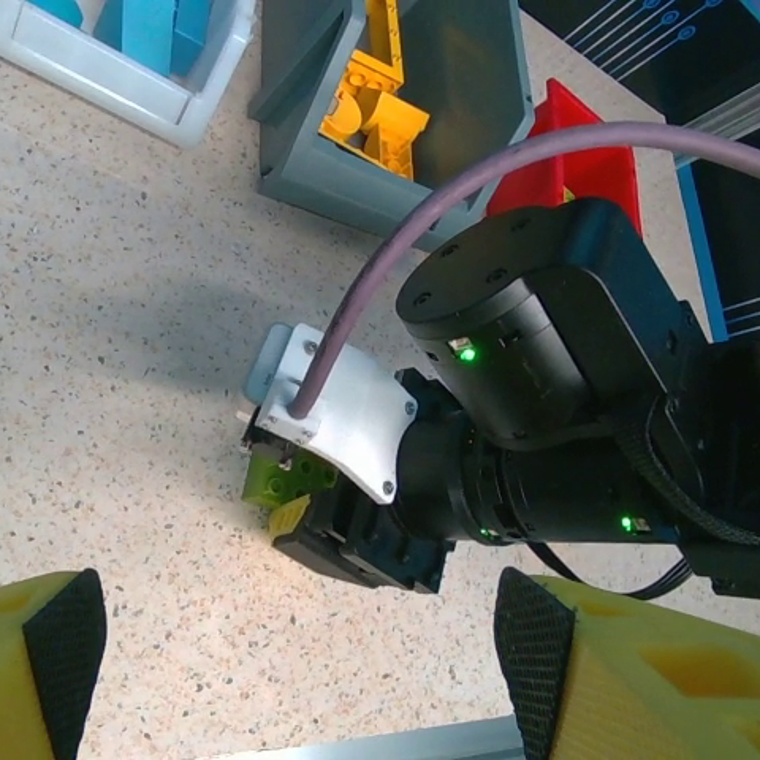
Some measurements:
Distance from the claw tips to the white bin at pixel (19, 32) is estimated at 32.3 cm.
